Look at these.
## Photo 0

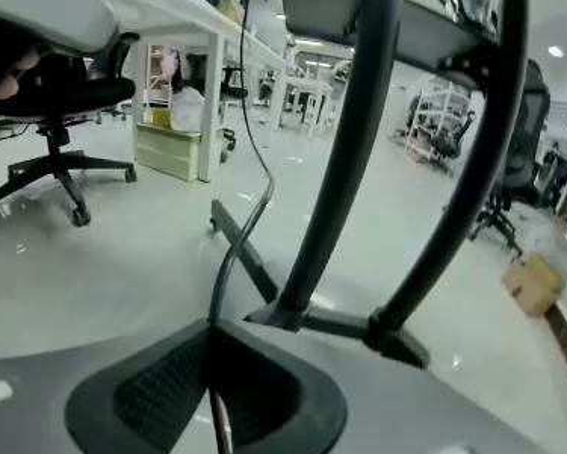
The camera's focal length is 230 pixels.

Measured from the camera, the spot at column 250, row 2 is 82.0cm away.
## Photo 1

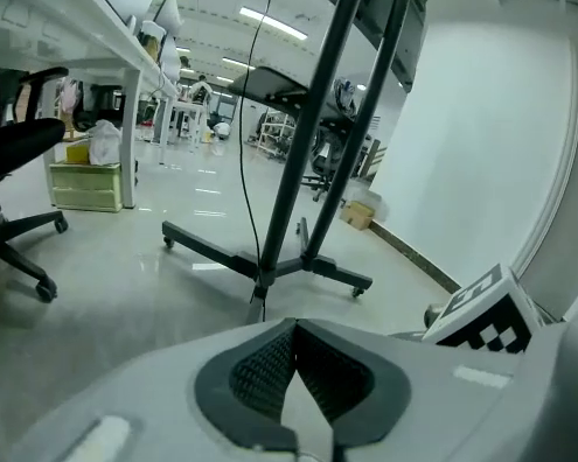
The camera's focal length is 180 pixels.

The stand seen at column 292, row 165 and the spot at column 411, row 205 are 140.0cm apart.
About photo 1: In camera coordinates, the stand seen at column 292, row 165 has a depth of 39.1cm.
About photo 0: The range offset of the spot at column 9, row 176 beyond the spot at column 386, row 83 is 29.7cm.
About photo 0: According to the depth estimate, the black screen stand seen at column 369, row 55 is 22.6cm from the camera.
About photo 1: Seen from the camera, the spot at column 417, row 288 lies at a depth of 92.9cm.
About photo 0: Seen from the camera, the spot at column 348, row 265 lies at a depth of 80.6cm.
